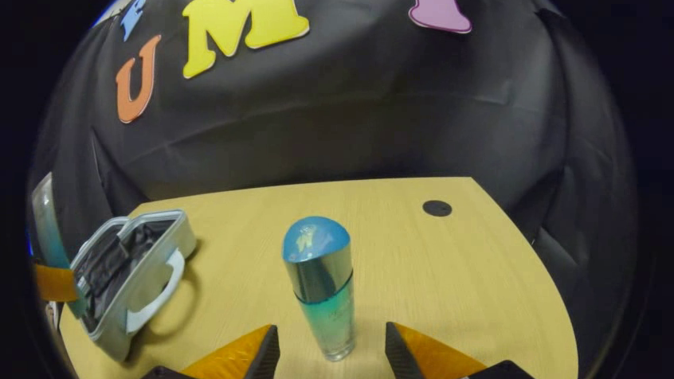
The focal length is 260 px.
[request] Report the depth value at the bottle seen at (321, 286).
A: 12.1cm B: 6.6cm
[reply] A
[request] Of the spot at (190, 123) and the spot at (371, 243), which one is farther from the camera?
A: the spot at (190, 123) B: the spot at (371, 243)
[reply] A
[request] 20cm — is the spot at (490, 131) closer than that to the camera?
A: Yes B: No
[reply] B
